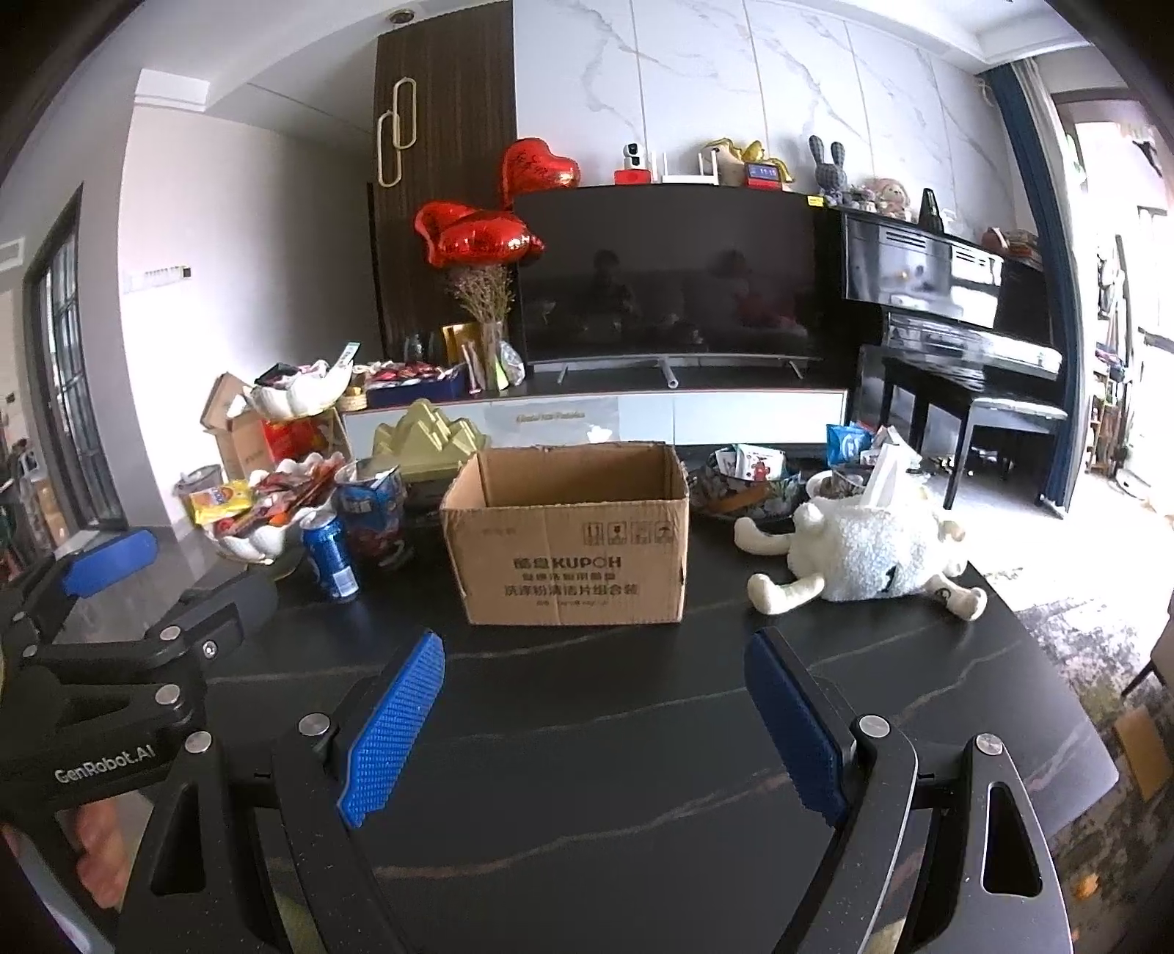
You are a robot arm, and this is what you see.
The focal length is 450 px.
**Is the cardboard box @ (552,534) under 400 mm wide? Return JSON.**
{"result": true}

**In this photo, with respect to the cardboard box @ (552,534), does the white plush toy appear left or right? Return JSON.**
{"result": "right"}

